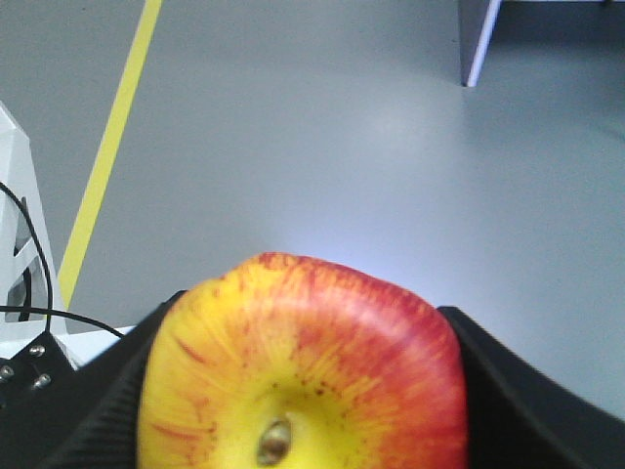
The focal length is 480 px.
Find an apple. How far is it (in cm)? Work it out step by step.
Pixel: (294, 362)
Edge pixels: (148, 361), (460, 361)
Span in pixels = 460 − 148 = 312 px
True span ≈ 6.1 cm
Distance from the camera = focal length × true span / span in pixels = 480 × 6.1 / 312 = 9.4 cm
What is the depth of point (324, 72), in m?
1.473
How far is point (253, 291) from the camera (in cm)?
9.3
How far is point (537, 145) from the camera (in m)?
1.300
